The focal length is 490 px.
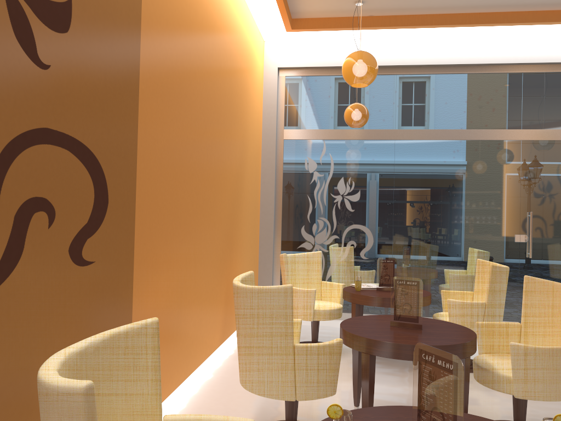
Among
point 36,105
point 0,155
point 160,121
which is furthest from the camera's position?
point 160,121

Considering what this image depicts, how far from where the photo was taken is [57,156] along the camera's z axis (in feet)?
6.80

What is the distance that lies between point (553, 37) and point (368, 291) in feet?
14.2

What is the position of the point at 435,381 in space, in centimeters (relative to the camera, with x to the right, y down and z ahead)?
(46, 50, 143)

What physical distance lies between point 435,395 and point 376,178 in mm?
5419

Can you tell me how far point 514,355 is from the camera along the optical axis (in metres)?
2.88

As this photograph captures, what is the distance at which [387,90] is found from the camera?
6693mm

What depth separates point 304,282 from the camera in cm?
555

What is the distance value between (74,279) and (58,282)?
12 cm

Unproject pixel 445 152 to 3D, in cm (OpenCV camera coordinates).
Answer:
(223, -78, 657)

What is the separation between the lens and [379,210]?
21.9 feet

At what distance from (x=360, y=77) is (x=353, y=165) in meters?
2.88

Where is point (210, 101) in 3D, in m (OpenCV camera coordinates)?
(-0.62, -0.96, 4.31)

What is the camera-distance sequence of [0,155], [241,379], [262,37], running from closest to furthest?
[0,155], [241,379], [262,37]

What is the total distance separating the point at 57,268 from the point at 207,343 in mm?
2502

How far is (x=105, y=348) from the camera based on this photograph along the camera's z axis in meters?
1.57

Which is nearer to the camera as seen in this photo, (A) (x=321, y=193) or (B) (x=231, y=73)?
(B) (x=231, y=73)

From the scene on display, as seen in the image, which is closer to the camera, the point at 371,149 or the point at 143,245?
the point at 143,245

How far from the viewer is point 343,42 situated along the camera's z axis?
6.70 metres

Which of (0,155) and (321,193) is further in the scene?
(321,193)

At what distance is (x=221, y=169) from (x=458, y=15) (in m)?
3.72

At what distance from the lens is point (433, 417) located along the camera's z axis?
1436 millimetres

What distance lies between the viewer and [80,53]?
223cm
